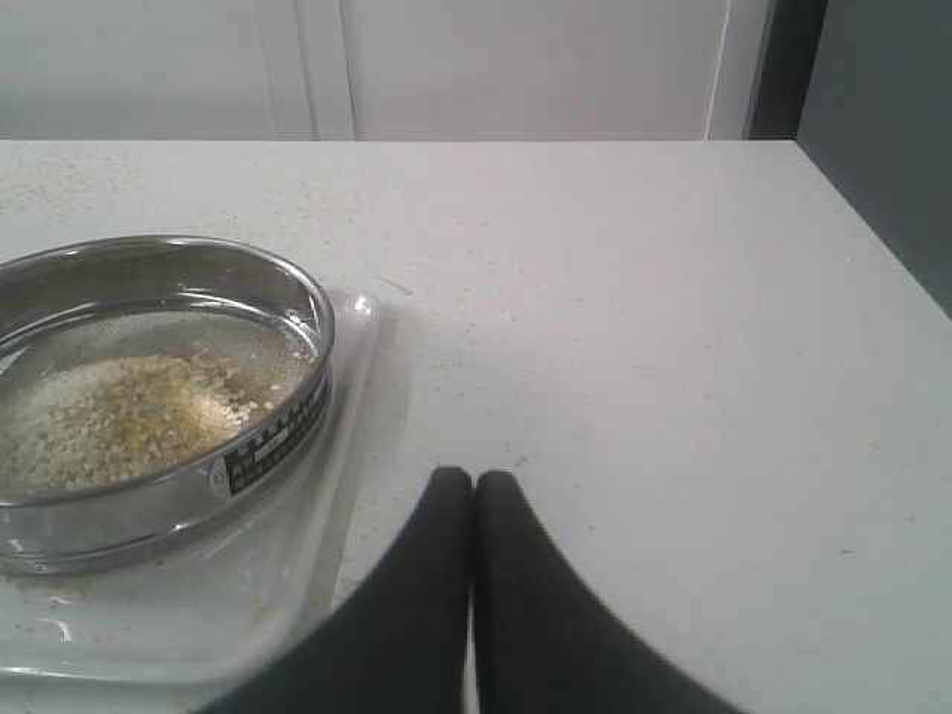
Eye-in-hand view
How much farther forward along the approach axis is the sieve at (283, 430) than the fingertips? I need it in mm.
201
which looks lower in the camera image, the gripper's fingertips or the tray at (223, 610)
the tray at (223, 610)
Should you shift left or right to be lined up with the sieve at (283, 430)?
left
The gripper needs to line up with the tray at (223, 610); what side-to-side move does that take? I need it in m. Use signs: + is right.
-0.101
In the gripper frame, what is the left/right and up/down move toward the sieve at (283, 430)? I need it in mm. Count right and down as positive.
-85, 93
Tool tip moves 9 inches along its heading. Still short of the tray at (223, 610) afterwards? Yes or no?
no
